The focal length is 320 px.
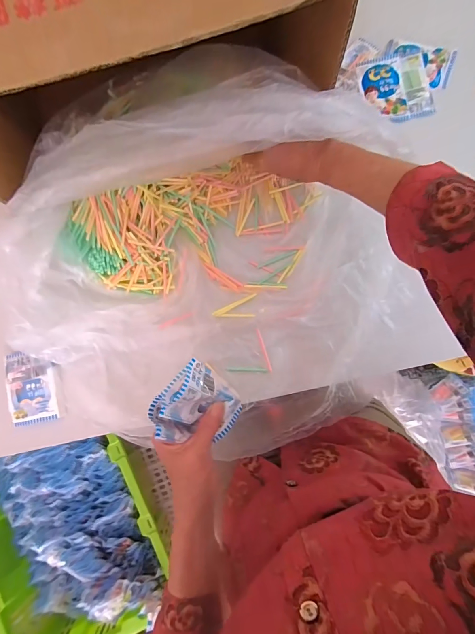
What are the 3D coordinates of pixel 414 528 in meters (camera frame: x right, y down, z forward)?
(0.128, 0.152, 0.230)

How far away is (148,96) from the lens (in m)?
0.458

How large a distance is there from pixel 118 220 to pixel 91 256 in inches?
2.49

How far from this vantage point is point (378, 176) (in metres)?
0.337

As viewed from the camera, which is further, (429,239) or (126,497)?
(126,497)

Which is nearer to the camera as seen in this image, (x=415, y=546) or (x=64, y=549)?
(x=415, y=546)

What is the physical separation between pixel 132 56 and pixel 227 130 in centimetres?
10.4

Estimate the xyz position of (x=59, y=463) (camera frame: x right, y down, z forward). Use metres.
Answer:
(-0.361, 0.298, 0.646)

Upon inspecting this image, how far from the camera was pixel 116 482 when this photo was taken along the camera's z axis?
0.633 m

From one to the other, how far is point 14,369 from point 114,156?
0.334 metres

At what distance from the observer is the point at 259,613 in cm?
25.9

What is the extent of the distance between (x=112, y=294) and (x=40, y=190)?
16.5 cm

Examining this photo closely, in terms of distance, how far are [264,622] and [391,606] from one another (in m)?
0.111

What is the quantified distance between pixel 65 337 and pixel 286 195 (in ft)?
1.241

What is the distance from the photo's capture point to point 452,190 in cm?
27.4

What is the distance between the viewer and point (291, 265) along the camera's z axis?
0.468 metres

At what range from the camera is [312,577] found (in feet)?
0.866

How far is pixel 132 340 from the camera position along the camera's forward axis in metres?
0.463

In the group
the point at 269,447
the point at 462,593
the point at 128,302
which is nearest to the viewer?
the point at 462,593

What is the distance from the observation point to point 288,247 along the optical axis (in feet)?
1.535

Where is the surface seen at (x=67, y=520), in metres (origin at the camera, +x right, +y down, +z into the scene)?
(-0.340, 0.406, 0.636)

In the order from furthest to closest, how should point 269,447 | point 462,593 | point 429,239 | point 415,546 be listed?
point 269,447, point 429,239, point 415,546, point 462,593

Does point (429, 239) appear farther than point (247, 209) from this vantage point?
No
